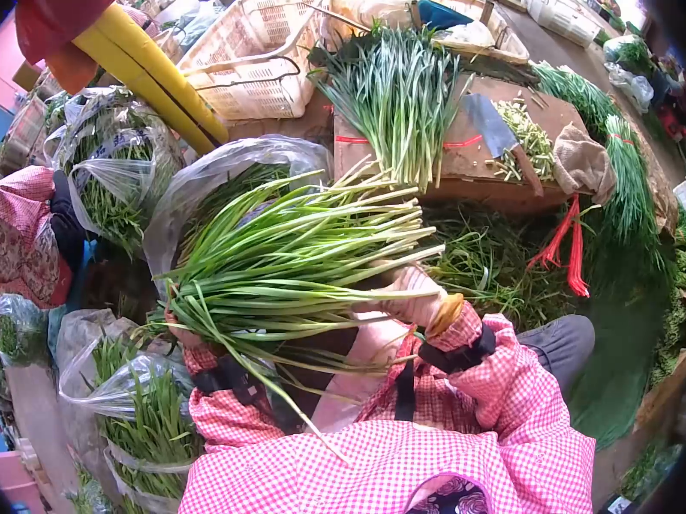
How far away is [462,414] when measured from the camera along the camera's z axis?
0.30m

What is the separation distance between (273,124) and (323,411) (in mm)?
967

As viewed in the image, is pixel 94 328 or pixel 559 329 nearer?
pixel 559 329

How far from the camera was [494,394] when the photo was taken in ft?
0.70

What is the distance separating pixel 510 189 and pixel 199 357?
0.70 meters

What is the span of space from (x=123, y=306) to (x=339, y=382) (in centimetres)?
97.9

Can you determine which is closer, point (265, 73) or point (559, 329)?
point (559, 329)

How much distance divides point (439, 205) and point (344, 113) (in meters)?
0.31

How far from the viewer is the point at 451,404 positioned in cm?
31.4

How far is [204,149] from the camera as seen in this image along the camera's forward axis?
874mm

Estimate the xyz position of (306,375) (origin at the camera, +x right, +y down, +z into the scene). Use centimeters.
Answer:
(-4.7, 15.7, 32.1)

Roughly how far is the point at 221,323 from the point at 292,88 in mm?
780

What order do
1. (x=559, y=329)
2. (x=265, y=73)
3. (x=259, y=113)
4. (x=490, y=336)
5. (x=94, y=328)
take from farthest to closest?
(x=259, y=113)
(x=265, y=73)
(x=94, y=328)
(x=559, y=329)
(x=490, y=336)

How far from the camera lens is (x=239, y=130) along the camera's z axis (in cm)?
93.5

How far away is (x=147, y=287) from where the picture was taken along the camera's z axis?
87.4cm

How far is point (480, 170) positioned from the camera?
1.543ft

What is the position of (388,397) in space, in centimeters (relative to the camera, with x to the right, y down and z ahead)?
(6.4, 19.2, 32.2)

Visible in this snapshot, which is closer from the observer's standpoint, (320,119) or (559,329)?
(559,329)

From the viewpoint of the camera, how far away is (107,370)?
26.5 cm

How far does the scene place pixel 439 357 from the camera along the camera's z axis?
300mm

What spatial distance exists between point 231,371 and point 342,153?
443 millimetres

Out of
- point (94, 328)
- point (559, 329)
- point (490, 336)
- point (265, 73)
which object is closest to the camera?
point (490, 336)

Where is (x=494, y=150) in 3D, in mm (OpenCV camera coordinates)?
(335, -233, 475)
